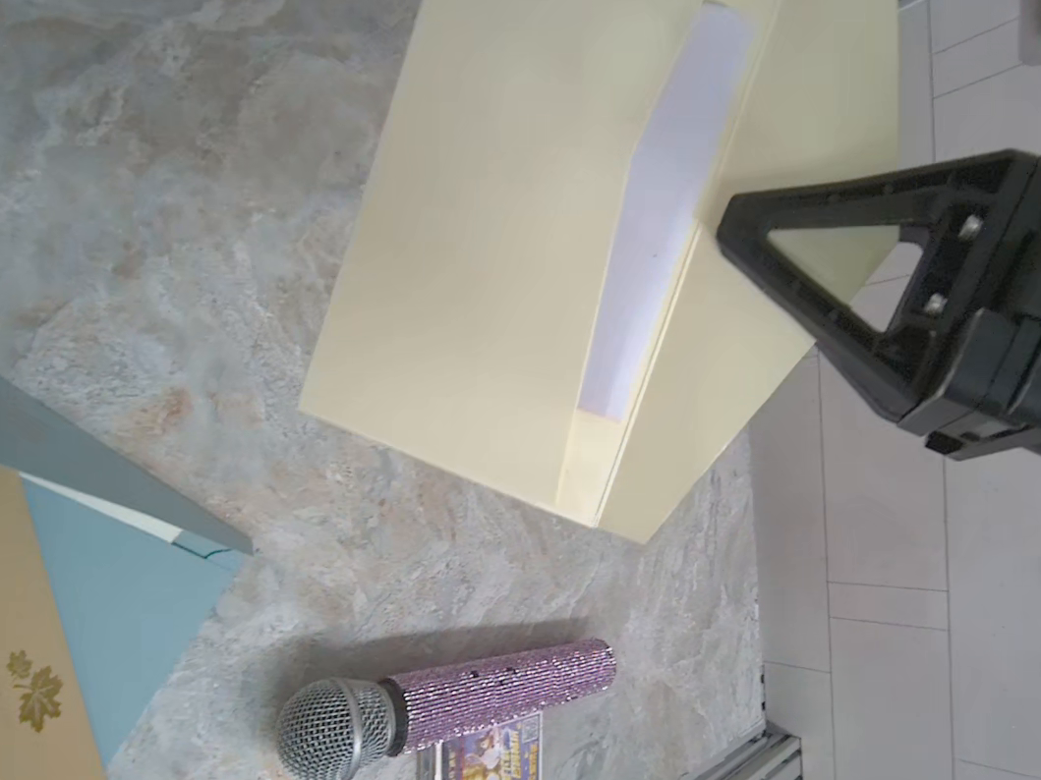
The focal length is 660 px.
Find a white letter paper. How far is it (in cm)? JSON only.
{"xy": [665, 210], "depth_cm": 22.0}
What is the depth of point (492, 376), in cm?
22.5
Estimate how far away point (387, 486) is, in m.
0.387
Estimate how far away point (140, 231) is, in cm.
29.6
